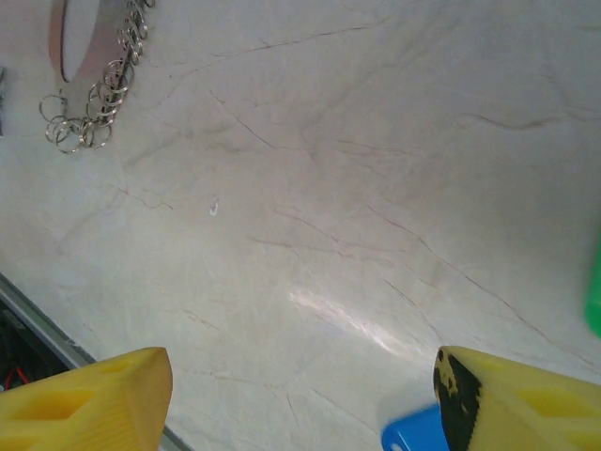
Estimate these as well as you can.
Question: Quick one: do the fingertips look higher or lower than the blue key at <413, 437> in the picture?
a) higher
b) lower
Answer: a

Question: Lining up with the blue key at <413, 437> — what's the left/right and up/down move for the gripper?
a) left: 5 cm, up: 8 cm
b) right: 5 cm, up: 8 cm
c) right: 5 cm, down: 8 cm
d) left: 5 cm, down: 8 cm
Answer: c

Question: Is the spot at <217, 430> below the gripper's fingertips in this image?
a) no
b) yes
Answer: b

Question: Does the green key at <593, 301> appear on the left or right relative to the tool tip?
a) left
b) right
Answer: b

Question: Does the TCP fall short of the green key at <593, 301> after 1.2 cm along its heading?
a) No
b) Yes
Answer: b

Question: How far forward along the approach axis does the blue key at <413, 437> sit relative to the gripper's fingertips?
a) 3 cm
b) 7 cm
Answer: a

